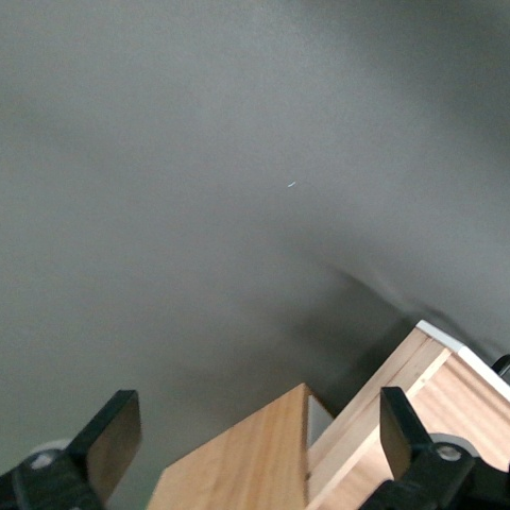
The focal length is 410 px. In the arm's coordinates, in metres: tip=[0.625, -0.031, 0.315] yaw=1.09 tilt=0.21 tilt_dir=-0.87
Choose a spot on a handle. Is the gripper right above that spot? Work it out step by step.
Handle: pixel (508, 361)
Spot straight below the gripper: (301, 235)
Gap right in the image ≈ 0.249 m
Gap up in the image ≈ -0.155 m
Image right, in the arm's axes = (cos(yaw), sin(yaw)) = (cos(1.09), sin(1.09)) = (0.462, 0.887)
Image up, in the arm's axes = (-sin(yaw), cos(yaw)) = (-0.887, 0.462)
Move = gap right × image right + gap up × image up = 0.249 × (0.462, 0.887) + (-0.155) × (-0.887, 0.462) = (0.253, 0.149) m
New position = tip + move = (0.625, -0.031) + (0.253, 0.149) = (0.878, 0.118) m
Distance to move = √(0.253² + 0.149²) = 0.294 m
Lined up (within 0.02 m)? 0.294 ≥ 0.02, so no
